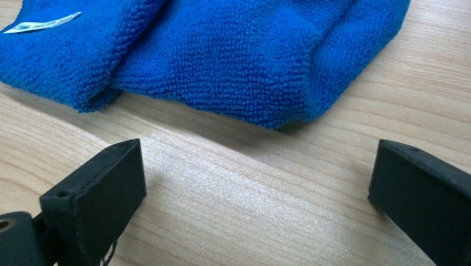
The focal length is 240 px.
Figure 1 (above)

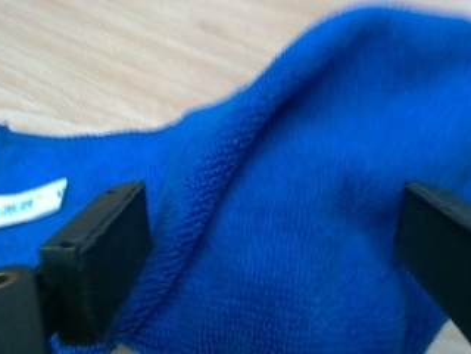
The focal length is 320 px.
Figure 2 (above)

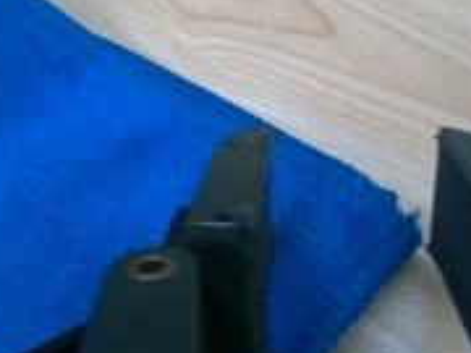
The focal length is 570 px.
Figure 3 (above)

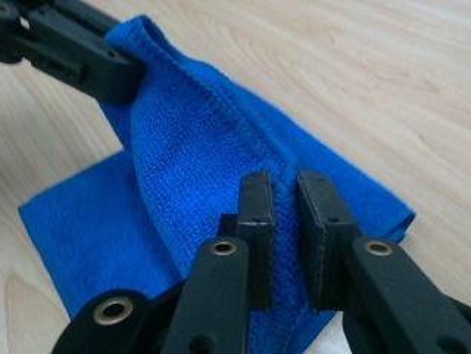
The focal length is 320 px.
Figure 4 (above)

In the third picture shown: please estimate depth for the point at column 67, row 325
10.5 cm

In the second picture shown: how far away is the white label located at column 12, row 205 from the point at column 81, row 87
7.0 cm

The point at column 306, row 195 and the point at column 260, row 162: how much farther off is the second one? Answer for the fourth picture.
2.3 cm

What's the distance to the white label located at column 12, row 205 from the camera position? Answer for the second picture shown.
13.8 cm

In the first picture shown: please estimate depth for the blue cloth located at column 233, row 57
9.6 cm

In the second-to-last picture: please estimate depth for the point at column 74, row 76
14.6 cm

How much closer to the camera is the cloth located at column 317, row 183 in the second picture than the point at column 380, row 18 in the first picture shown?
2.3 cm

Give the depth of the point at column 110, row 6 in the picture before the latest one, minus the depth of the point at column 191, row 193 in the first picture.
6.4 cm

